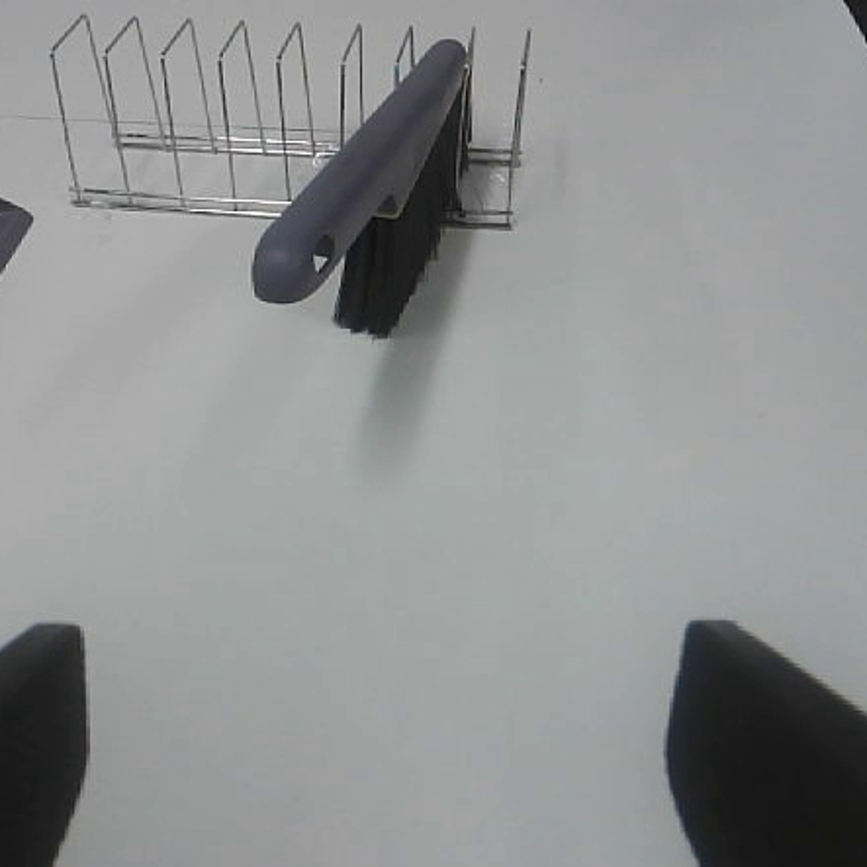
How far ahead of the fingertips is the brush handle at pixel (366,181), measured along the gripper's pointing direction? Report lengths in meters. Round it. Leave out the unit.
0.37
